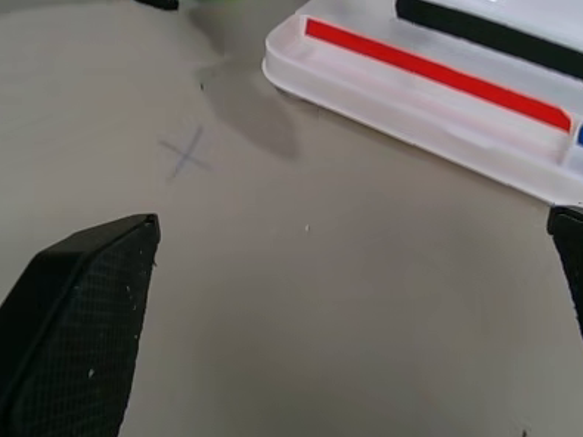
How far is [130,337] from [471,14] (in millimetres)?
262

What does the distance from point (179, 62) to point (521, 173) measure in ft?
0.55

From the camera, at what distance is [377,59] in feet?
0.96

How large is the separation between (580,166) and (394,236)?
0.10 metres

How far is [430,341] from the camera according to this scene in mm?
188

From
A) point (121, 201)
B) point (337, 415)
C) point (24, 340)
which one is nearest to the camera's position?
point (24, 340)

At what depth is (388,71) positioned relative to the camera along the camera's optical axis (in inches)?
11.31

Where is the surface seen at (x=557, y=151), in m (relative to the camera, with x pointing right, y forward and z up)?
(0.119, 0.254, 0.030)

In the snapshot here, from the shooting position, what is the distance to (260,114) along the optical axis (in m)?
0.27

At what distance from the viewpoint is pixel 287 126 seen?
261 millimetres

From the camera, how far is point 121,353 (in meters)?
0.09

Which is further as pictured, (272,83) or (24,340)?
(272,83)

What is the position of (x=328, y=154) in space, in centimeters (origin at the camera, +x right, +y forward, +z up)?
(1.6, 25.1, 2.8)

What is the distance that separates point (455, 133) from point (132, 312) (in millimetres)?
182

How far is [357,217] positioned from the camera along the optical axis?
9.05 inches

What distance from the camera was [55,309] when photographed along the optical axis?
0.07 meters

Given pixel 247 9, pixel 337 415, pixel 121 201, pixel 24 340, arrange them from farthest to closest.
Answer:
pixel 247 9 → pixel 121 201 → pixel 337 415 → pixel 24 340

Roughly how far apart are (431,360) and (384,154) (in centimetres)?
9.7

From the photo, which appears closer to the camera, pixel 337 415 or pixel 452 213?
pixel 337 415

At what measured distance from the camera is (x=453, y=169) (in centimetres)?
24.1

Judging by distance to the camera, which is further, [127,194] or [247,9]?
[247,9]

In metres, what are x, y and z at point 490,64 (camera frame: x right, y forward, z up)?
(0.103, 0.293, 0.080)
